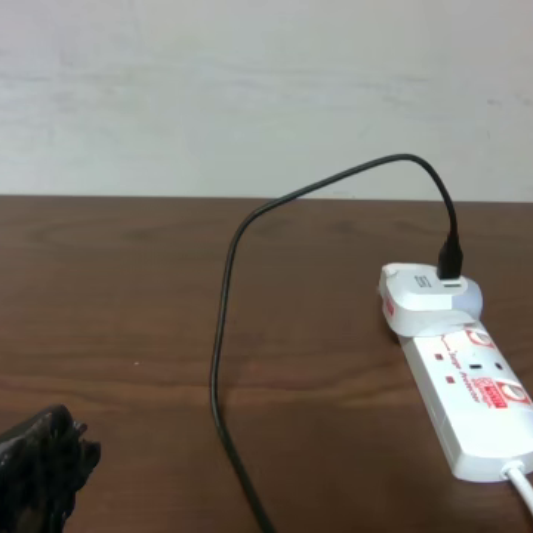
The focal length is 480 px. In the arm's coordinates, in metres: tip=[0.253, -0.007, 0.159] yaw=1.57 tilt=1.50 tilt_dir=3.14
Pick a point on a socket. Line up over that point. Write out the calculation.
Socket: pixel (473, 393)
Where the gripper would land: below the picture
Error right in the picture ≈ 0.112 m
Error up in the picture ≈ 0.162 m
Picture right, in the arm's axes = (cos(yaw), sin(yaw)) = (cos(1.57), sin(1.57)) = (0.001, 1.000)
Picture up, in the arm's axes = (-sin(yaw), cos(yaw)) = (-1.000, 0.001)
Move = error right * picture right + error up * picture up = 0.112 * (0.001, 1.000) + 0.162 * (-1.000, 0.001) = (-0.162, 0.112) m
New position = tip + move = (0.253, -0.007) + (-0.162, 0.112) = (0.091, 0.105) m
Distance to move = sqrt((-0.162)^2 + 0.112^2) = 0.197 m
Already lined up (within 0.02 m)? 0.197 >= 0.02, so no
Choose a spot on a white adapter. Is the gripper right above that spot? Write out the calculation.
White adapter: pixel (419, 290)
Where the gripper would land: below the picture
Error right in the picture ≈ 0.085 m
Error up in the picture ≈ 0.227 m
Picture right, in the arm's axes = (cos(yaw), sin(yaw)) = (cos(1.57), sin(1.57)) = (0.001, 1.000)
Picture up, in the arm's axes = (-sin(yaw), cos(yaw)) = (-1.000, 0.001)
Move = error right * picture right + error up * picture up = 0.085 * (0.001, 1.000) + 0.227 * (-1.000, 0.001) = (-0.227, 0.085) m
New position = tip + move = (0.253, -0.007) + (-0.227, 0.085) = (0.026, 0.078) m
Distance to move = sqrt((-0.227)^2 + 0.085^2) = 0.242 m
Lined up (within 0.02 m)? 0.242 >= 0.02, so no
